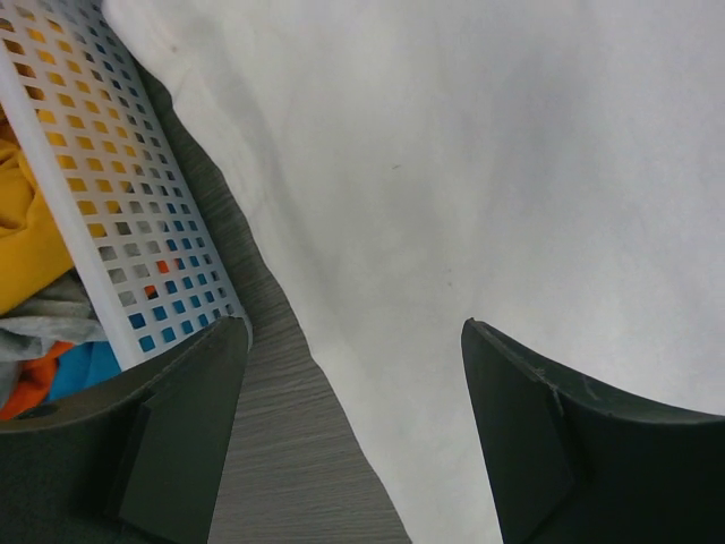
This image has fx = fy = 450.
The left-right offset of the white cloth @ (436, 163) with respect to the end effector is 3.9 centimeters to the right.
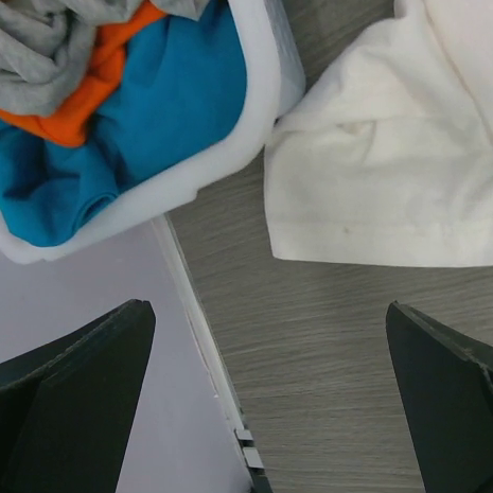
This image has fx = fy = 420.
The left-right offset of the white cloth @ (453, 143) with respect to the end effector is 9.5 centimeters to the right.
